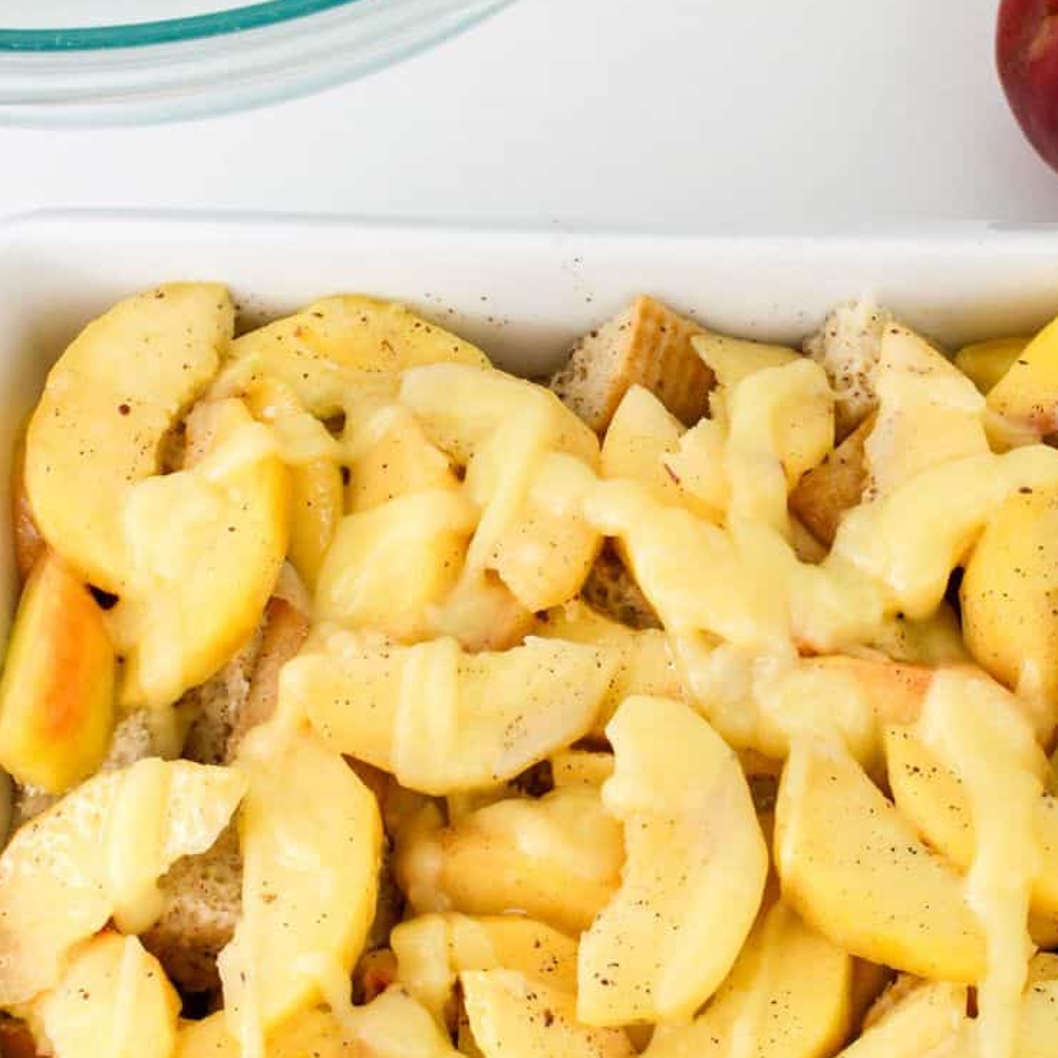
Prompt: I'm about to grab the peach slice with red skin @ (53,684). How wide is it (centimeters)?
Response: About 2.0 centimeters

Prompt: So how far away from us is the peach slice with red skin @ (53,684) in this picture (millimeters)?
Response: About 763 millimeters

